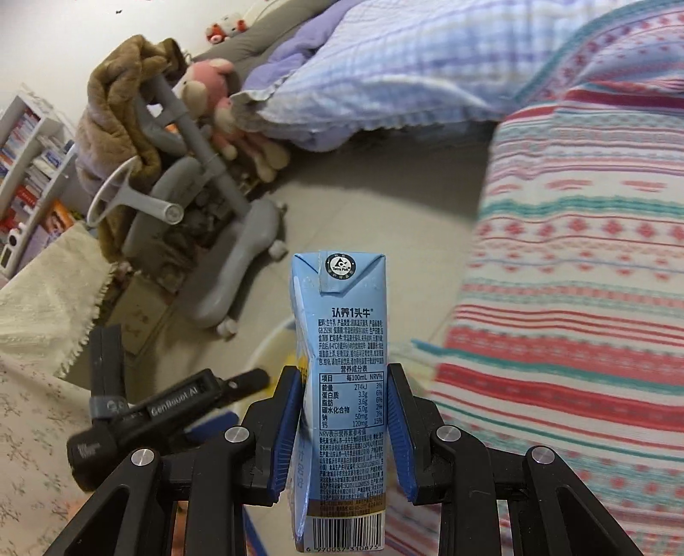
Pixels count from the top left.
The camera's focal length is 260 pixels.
camera-to-spot at (550, 90) distance (inches) ... 9.7
estimated depth of the spot at (337, 349) (inches) ... 4.0
the spot at (375, 295) z distance from camera (inches) ... 4.3
depth difference (the spot at (147, 246) farther than the spot at (334, 262)) (inches) ... 28.8
the spot at (137, 309) camera distance (inches) ... 45.9
the spot at (257, 297) depth (inches) ... 39.9
d(the spot at (147, 246), the spot at (337, 349)) (inches) ... 38.8
